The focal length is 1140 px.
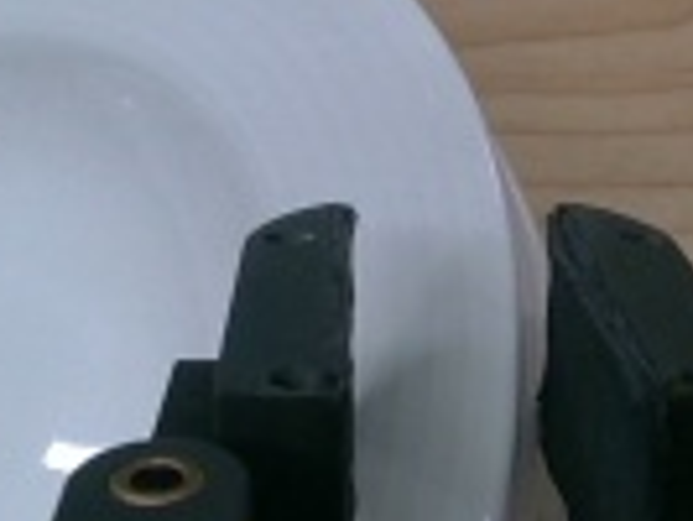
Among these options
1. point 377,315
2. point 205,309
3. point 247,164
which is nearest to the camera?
point 377,315

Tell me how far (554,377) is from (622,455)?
0.044 feet

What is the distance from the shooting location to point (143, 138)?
165mm

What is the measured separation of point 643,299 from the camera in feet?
0.274

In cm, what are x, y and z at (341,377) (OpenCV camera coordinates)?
(0.0, 0.8, 7.4)

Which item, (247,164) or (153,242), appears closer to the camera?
(247,164)

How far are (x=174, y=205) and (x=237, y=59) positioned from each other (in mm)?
26

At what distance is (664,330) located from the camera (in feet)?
0.259

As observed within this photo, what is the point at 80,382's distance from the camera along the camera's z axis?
165mm

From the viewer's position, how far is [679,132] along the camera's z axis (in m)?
0.179

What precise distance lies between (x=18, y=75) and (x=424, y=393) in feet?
0.369

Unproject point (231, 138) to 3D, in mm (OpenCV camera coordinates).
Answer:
(-14, -15, 136)

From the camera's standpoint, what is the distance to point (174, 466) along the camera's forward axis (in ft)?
0.231

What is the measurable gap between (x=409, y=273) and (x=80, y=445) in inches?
3.05

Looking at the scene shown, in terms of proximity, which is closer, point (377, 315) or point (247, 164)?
point (377, 315)

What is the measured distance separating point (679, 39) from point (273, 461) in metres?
0.142

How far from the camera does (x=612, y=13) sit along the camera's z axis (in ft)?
0.654

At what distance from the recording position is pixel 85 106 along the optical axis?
17.3 cm

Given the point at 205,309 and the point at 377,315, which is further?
the point at 205,309

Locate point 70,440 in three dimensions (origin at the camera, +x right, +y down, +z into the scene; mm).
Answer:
(-39, 25, 161)

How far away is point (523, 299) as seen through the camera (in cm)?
9.5

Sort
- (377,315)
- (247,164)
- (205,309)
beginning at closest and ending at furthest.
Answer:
(377,315), (247,164), (205,309)
